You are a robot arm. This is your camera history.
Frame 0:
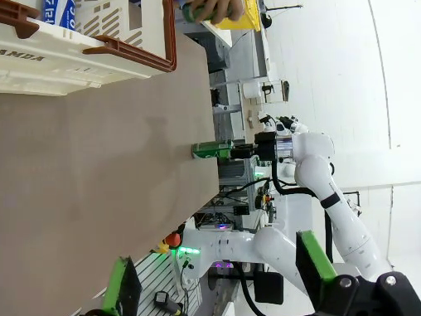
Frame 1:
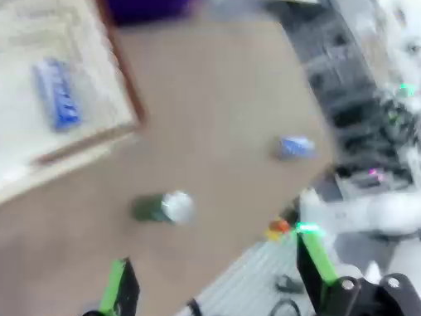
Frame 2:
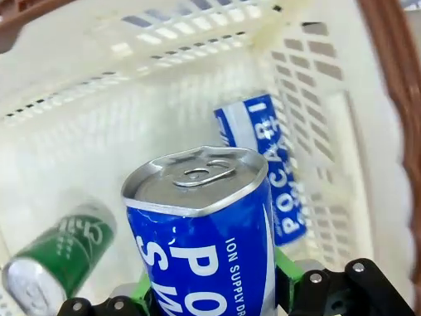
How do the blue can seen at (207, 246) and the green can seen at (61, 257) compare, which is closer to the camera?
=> blue can
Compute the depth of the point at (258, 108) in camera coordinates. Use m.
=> 0.24
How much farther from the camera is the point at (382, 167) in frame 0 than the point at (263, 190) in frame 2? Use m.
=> 4.20
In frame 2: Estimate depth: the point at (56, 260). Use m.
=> 0.17
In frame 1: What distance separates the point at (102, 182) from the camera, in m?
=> 0.52
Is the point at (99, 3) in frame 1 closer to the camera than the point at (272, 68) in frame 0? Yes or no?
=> yes
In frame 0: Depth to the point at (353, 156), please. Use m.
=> 4.48
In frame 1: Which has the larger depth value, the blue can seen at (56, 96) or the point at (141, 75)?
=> point at (141, 75)
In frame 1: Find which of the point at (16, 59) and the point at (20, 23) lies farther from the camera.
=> point at (16, 59)
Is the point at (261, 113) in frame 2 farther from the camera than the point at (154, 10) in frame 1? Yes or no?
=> no
